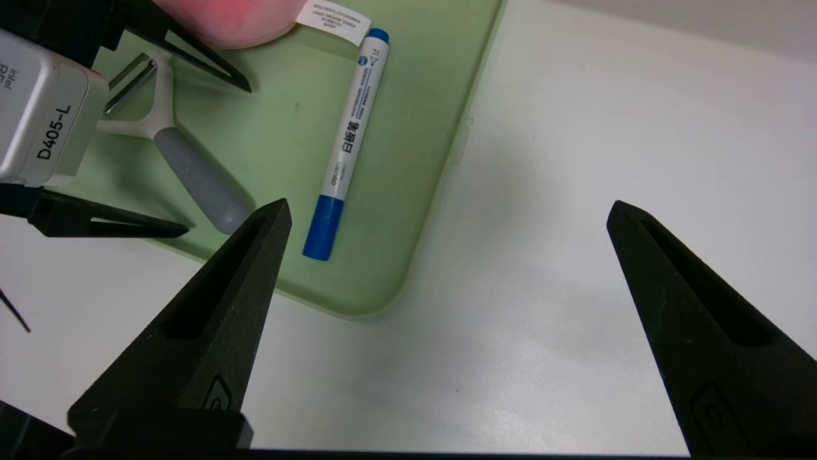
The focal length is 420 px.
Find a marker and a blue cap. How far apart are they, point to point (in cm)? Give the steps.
Marker: pixel (375, 42), depth: about 24.8 cm
Blue cap: pixel (319, 243), depth: about 24.8 cm
Offset in the image plane: about 12.5 cm
Depth offset = 24.8 - 24.8 = 0.0 cm
Straight-line distance = sqrt(offset in the image plane^2 + depth offset^2) = sqrt(12.5^2 + 0.0^2) = 12.5 cm
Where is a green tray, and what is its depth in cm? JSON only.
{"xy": [265, 130], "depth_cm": 27.1}
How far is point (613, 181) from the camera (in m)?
0.243
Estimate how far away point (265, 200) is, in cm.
26.7
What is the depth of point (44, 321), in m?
0.284
